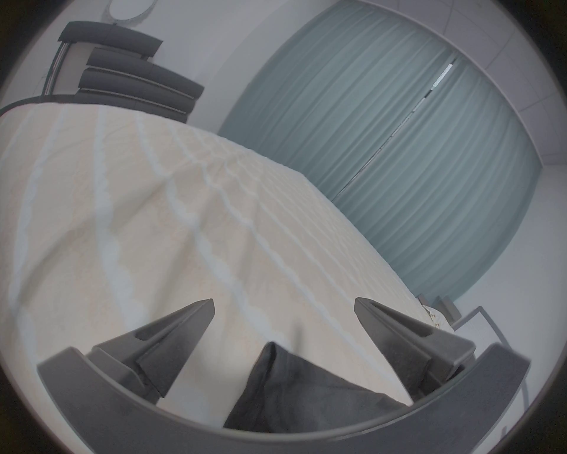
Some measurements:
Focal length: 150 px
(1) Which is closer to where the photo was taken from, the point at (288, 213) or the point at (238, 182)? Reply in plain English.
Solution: The point at (238, 182) is nearer the lens.
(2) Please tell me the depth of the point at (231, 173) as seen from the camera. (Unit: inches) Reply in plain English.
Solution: 11.0 inches from the camera.
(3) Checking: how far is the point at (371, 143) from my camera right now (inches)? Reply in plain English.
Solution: Roughly 42.8 inches from the viewpoint.
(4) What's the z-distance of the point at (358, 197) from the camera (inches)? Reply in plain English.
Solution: Roughly 48.3 inches from the viewpoint.
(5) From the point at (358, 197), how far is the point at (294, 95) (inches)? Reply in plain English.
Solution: Close to 47.3 inches.
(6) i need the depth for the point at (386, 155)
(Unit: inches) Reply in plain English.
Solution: Somewhere near 41.8 inches.
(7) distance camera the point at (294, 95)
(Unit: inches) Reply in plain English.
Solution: 49.3 inches.
